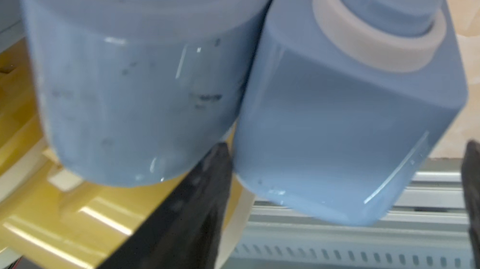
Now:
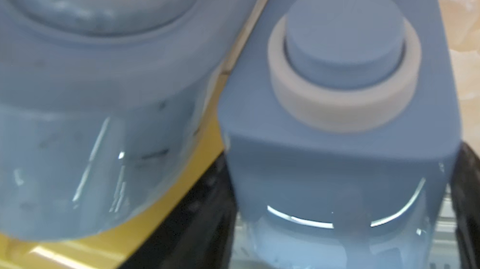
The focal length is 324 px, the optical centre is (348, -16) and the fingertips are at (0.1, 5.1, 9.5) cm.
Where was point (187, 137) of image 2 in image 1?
[232, 89]
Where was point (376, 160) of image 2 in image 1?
[402, 98]
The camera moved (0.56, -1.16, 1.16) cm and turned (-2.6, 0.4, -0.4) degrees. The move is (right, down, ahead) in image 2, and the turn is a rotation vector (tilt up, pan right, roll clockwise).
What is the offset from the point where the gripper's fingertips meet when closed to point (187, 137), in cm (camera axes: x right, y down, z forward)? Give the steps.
In image 1: (232, 89)
Lens distortion: small
With the camera's turn undone = (232, 89) rotated by (2.6, -0.4, 0.4) degrees = (230, 72)
Parallax in y = 72 - 137 = -65 px
Pixels from centre = 72 - (-16) = 88 px
Depth = (focal length * move down - pixels from centre * move ahead) / parallax = (324 * (-1.16) - 88 * 1.16) / (-65) = (-375.84 - 102.08) / (-65) = -477.92 / (-65) = 7.4 cm
Right of the camera ~ -3.7 cm
Down from the camera ~ 3.3 cm
From the fingertips = (right, down, depth) - fingertips = (-3.7, 3.3, 7.4) - (0.1, 5.1, 9.5) = (-3.8, -1.8, -2.1) cm
Would the fingertips close on that exact spot? no
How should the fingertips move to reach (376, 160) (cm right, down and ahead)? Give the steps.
In image 1: (402, 98)
Lens distortion: small
With the camera's turn undone = (402, 98) rotated by (2.6, -0.4, 0.4) degrees = (398, 82)
Parallax in y = 82 - 160 = -78 px
Pixels from centre = 82 - (-16) = 98 px
Depth = (focal length * move down - pixels from centre * move ahead) / parallax = (324 * (-1.16) - 98 * 1.16) / (-78) = (-375.84 - 113.68) / (-78) = -489.52 / (-78) = 6.3 cm
Right of the camera ~ 0.6 cm
Down from the camera ~ 3.2 cm
From the fingertips = (right, down, depth) - fingertips = (0.6, 3.2, 6.3) - (0.1, 5.1, 9.5) = (0.5, -1.9, -3.2) cm
Would the fingertips close on that exact spot? no
